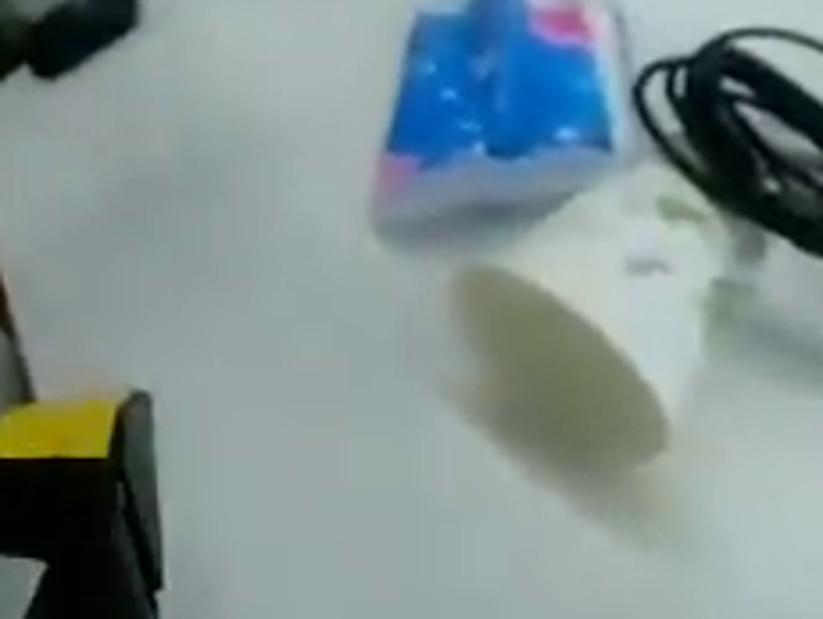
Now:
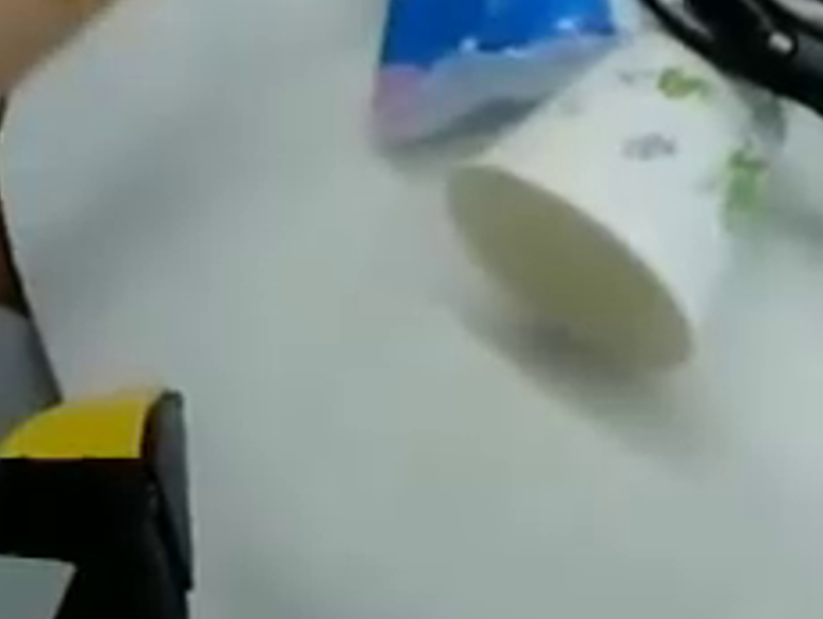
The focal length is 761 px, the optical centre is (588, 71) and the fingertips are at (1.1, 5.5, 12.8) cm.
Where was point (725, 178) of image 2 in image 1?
[709, 298]
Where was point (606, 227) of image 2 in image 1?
[601, 333]
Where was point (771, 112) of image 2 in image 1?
[754, 243]
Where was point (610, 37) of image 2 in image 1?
[607, 153]
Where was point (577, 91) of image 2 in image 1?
[583, 207]
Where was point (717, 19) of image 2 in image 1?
[712, 153]
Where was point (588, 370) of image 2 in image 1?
[568, 460]
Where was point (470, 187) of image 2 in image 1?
[475, 284]
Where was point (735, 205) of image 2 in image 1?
[716, 323]
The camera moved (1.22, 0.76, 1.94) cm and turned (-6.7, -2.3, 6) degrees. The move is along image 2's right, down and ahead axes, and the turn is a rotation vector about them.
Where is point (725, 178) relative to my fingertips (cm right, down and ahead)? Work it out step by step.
Same point in image 1: (709, 298)
Lens distortion: too large to triangulate
Estimated depth ≈ 17.4 cm
Right of the camera = (x - centre x) × depth / focal length = (725 - 588) × 17.4 / 761 = 3.1 cm
Down from the camera = (y - centre y) × depth / focal length = (178 - 71) × 17.4 / 761 = 2.4 cm
Offset = (right, down, depth) - fingertips = (3.1, 2.4, 17.4) - (1.1, 5.5, 12.8) = (2.0, -3.1, 4.6) cm
Between the fingers? no
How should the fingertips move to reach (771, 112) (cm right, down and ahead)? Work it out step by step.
Same point in image 1: (754, 243)
Lens distortion: too large to triangulate
Estimated depth ≈ 19.2 cm
Right of the camera = (x - centre x) × depth / focal length = (771 - 588) × 19.2 / 761 = 4.6 cm
Down from the camera = (y - centre y) × depth / focal length = (112 - 71) × 19.2 / 761 = 1.0 cm
Offset = (right, down, depth) - fingertips = (4.6, 1.0, 19.2) - (1.1, 5.5, 12.8) = (3.5, -4.5, 6.4) cm
Between the fingers? no
